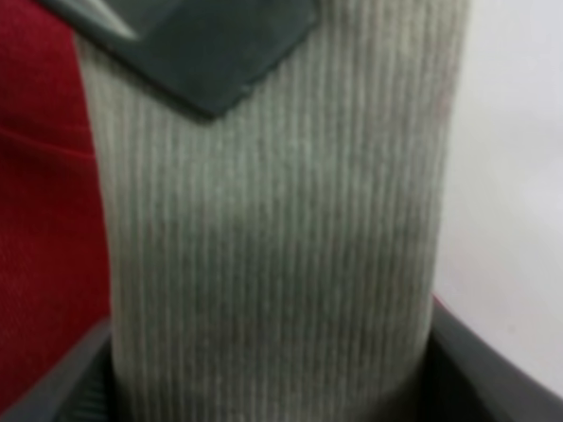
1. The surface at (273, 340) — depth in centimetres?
9.2
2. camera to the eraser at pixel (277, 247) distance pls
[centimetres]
8.6
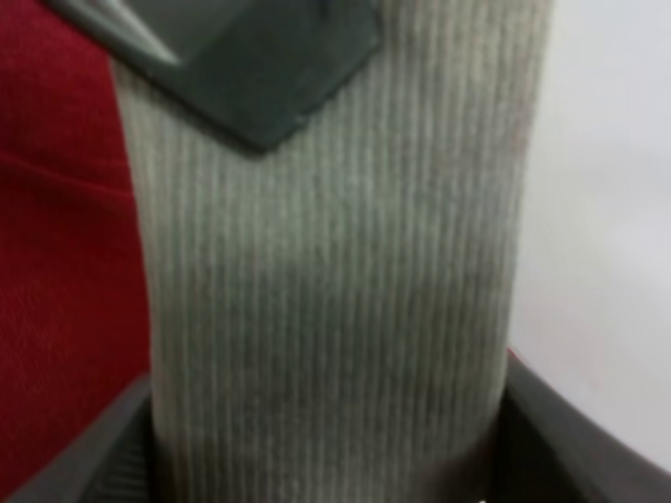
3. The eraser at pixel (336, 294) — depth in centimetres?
8.8
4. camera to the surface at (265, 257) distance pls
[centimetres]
8.6
